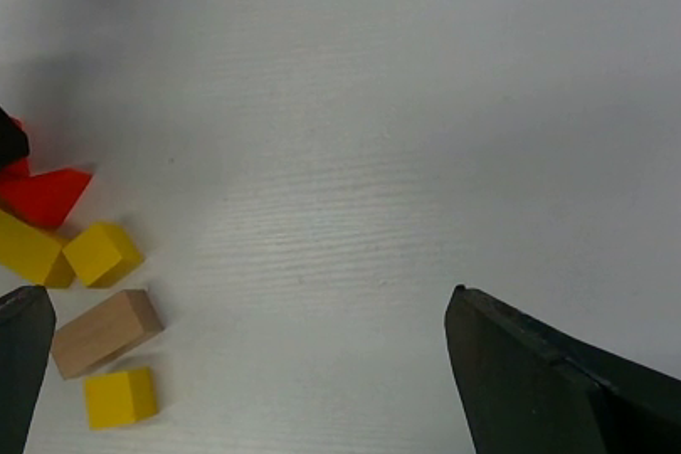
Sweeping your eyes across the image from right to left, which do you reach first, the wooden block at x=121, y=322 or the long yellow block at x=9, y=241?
the wooden block
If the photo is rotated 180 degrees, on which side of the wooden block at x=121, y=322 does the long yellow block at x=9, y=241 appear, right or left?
right
